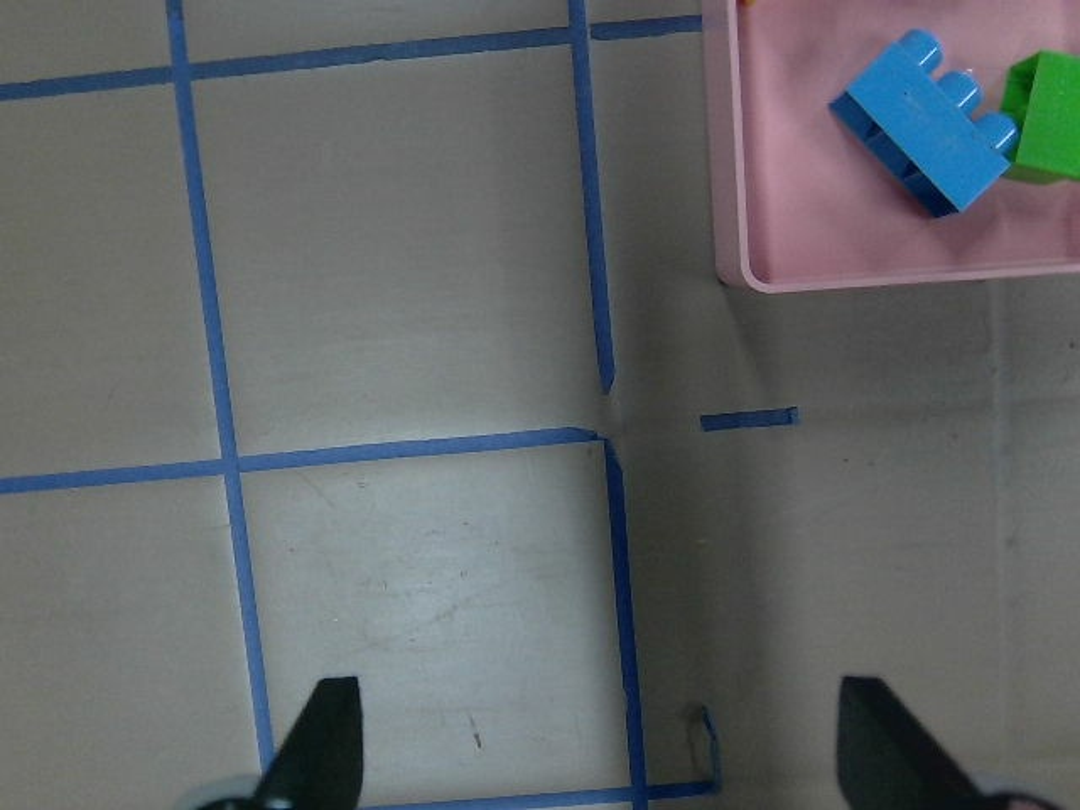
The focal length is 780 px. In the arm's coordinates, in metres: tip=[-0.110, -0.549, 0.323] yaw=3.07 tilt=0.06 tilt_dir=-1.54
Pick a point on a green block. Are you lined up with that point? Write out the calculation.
Green block: at (1040, 100)
Spot straight below the gripper: (572, 472)
Error right in the image: about 0.260 m
Error up in the image: about 0.209 m
Image right, in the arm's axes = (cos(yaw), sin(yaw)) = (cos(3.07), sin(3.07)) = (-0.997, 0.072)
Image up, in the arm's axes = (-sin(yaw), cos(yaw)) = (-0.072, -0.997)
Move = error right * image right + error up * image up = 0.260 * (-0.997, 0.072) + 0.209 * (-0.072, -0.997) = (-0.274, -0.190) m
New position = tip + move = (-0.110, -0.549) + (-0.274, -0.190) = (-0.384, -0.739) m
Distance to move = sqrt((-0.274)^2 + (-0.190)^2) = 0.333 m
Lined up (within 0.02 m)? 0.333 >= 0.02, so no
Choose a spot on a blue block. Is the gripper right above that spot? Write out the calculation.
Blue block: at (908, 117)
Spot straight below the gripper: (572, 472)
Error right in the image: about 0.187 m
Error up in the image: about 0.201 m
Image right, in the arm's axes = (cos(yaw), sin(yaw)) = (cos(3.07), sin(3.07)) = (-0.997, 0.072)
Image up, in the arm's axes = (-sin(yaw), cos(yaw)) = (-0.072, -0.997)
Move = error right * image right + error up * image up = 0.187 * (-0.997, 0.072) + 0.201 * (-0.072, -0.997) = (-0.201, -0.187) m
New position = tip + move = (-0.110, -0.549) + (-0.201, -0.187) = (-0.311, -0.736) m
Distance to move = sqrt((-0.201)^2 + (-0.187)^2) = 0.275 m
Lined up (within 0.02 m)? 0.275 >= 0.02, so no
